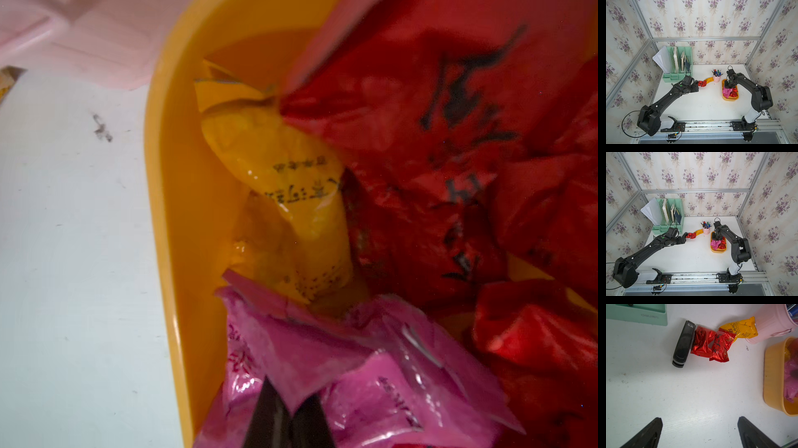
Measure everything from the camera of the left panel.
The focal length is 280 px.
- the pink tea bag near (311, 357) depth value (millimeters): 74
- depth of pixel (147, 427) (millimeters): 212
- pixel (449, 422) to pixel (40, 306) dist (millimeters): 252
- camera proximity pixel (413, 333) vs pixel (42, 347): pixel (413, 333)
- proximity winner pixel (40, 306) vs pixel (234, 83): pixel (234, 83)
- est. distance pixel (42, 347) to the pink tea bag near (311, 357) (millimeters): 240
